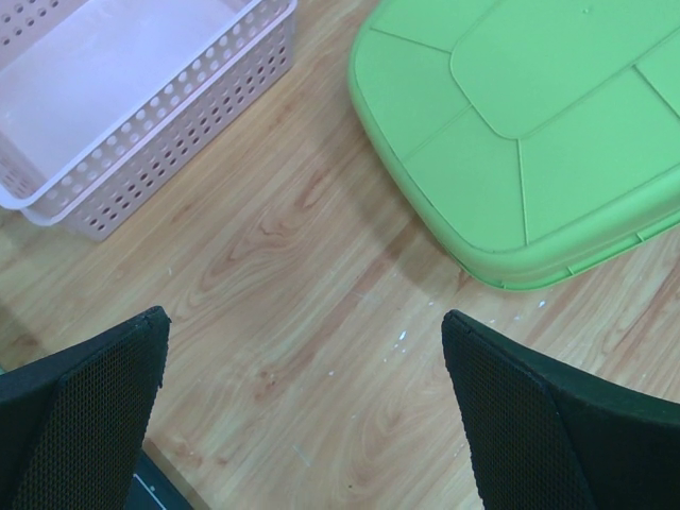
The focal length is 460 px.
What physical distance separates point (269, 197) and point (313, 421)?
20.8cm

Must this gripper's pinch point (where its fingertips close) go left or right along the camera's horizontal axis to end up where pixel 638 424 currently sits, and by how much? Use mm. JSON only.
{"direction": "right", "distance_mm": 53}

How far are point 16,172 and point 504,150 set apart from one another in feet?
1.304

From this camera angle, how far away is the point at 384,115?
1.227 ft

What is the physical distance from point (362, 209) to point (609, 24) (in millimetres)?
226

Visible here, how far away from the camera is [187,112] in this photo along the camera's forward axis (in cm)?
38.3

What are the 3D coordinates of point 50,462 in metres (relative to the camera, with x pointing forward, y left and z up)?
(0.079, 0.053, -0.038)

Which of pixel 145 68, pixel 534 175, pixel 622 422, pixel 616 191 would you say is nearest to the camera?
pixel 622 422

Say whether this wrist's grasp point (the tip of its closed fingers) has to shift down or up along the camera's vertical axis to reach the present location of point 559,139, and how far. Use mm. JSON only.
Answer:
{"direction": "up", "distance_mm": 97}

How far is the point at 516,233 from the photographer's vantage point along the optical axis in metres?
0.330

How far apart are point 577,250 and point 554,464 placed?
0.263 metres

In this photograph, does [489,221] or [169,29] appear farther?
[169,29]

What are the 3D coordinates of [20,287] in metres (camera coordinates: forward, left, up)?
(0.407, 0.301, -0.031)

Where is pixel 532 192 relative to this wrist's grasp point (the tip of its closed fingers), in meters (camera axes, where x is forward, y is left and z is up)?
(0.177, -0.144, 0.063)

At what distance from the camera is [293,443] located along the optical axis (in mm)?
378

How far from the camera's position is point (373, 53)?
1.263ft

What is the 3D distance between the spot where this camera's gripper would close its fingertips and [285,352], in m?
0.260

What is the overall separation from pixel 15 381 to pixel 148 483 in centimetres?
32.2

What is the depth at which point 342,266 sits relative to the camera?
421 mm

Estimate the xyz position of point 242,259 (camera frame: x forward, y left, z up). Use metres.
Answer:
(0.420, 0.091, -0.005)

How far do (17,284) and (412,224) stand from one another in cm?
37.6

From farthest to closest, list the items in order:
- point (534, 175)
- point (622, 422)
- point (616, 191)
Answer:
point (534, 175), point (616, 191), point (622, 422)

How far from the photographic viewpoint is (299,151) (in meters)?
0.452

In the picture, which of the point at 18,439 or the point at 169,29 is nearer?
the point at 18,439

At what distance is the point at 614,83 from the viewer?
0.299 metres

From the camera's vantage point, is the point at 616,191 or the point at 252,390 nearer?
the point at 616,191

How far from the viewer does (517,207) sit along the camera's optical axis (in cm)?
33.0
